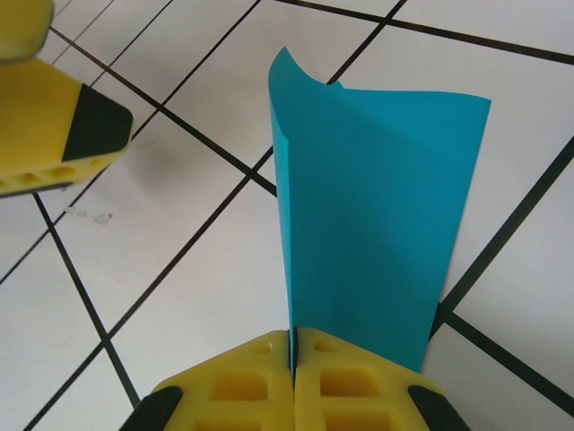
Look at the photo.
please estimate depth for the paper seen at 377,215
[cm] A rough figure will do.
13 centimetres.
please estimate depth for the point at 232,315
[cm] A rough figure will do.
14 centimetres.
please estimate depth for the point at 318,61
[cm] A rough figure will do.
18 centimetres.
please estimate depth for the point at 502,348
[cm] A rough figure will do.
10 centimetres.
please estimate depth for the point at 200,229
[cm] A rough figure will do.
16 centimetres.
